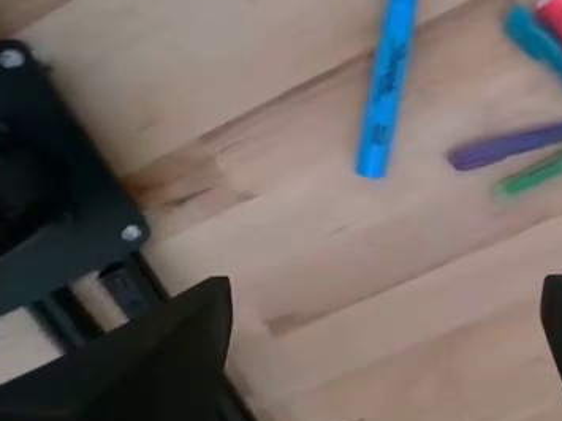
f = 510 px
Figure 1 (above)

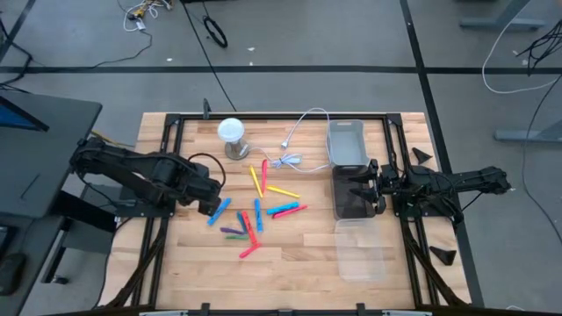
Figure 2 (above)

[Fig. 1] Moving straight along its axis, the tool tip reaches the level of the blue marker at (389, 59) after 7.1 in.
